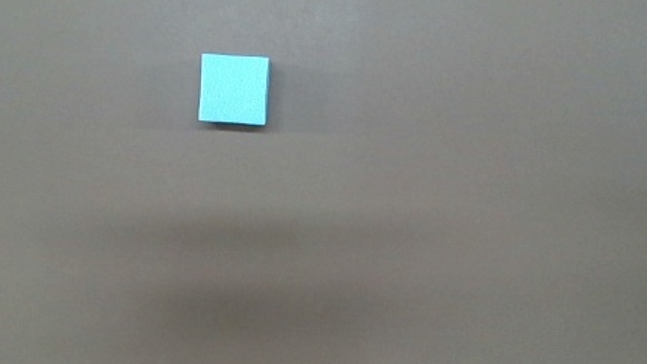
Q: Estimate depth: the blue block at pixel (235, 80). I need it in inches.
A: I'd say 20.1 inches.
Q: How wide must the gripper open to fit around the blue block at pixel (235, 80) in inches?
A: Around 2.3 inches across.
